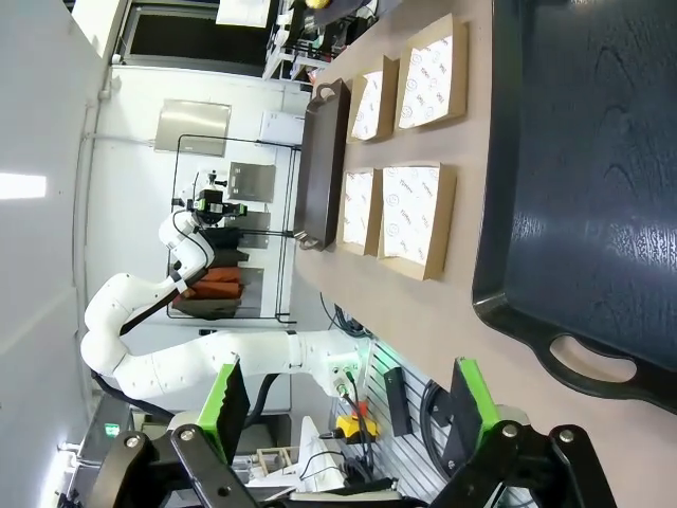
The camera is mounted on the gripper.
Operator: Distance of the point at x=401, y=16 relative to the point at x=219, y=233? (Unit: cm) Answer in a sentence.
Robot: It's about 375.4 cm.
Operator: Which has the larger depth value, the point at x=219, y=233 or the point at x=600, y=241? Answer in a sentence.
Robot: The point at x=219, y=233 is further.
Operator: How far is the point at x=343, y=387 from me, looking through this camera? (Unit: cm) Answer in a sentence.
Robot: The camera is 96.0 cm from the point at x=343, y=387.
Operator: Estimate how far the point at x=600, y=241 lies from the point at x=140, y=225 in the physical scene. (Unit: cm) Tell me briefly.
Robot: 440.6 cm or so.
